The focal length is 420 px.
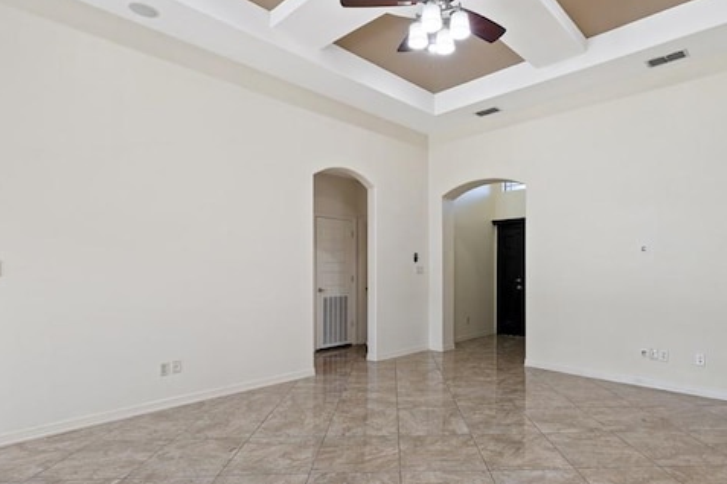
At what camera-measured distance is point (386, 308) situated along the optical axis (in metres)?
6.00

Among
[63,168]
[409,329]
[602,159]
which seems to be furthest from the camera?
[409,329]

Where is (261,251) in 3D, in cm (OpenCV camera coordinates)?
(-110, 12, 479)

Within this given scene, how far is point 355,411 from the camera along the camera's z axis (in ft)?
12.4

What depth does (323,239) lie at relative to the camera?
22.4 feet

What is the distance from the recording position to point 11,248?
345 cm

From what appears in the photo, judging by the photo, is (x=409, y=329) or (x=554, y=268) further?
(x=409, y=329)

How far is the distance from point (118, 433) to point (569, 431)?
11.8 ft

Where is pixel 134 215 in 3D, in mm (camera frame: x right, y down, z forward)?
(-1989, -218, 3995)

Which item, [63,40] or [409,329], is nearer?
[63,40]

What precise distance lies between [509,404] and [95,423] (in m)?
3.64

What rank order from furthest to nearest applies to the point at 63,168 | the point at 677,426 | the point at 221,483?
the point at 63,168 → the point at 677,426 → the point at 221,483

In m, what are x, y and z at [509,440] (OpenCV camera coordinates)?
(1.12, 1.52, 3.01)

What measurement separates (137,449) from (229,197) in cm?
245

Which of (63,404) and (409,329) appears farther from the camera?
(409,329)

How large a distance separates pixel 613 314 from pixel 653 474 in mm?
2508

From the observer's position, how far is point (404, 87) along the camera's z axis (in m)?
5.44

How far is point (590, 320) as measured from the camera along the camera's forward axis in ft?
15.6

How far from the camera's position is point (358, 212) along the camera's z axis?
24.1 ft

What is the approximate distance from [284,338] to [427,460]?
2.56 meters

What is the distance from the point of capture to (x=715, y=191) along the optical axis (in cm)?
384

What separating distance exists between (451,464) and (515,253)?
5874mm

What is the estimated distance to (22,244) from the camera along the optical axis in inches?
137
